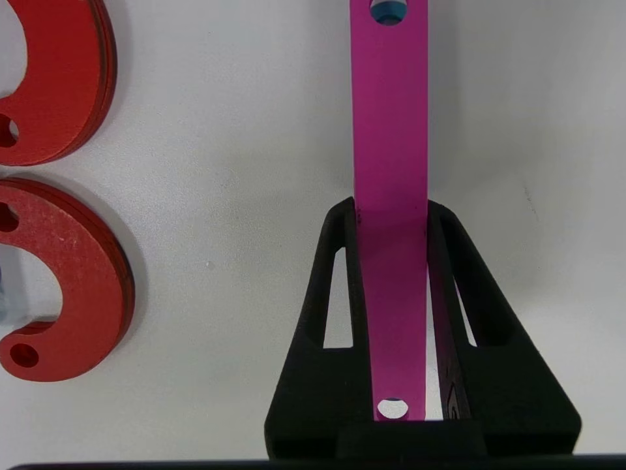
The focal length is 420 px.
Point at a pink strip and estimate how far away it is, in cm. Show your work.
Position in the image: (390, 130)
Endpoints: (355, 210), (428, 210)
Apparent span = 428 - 355 = 73 px
Physical span ≈ 1.9 cm
Depth = focal length × physical span / apparent span = 420 × 1.9 / 73 = 10.9 cm
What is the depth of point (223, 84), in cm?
12.3
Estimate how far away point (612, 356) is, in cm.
14.7
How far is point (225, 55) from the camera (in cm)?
12.1
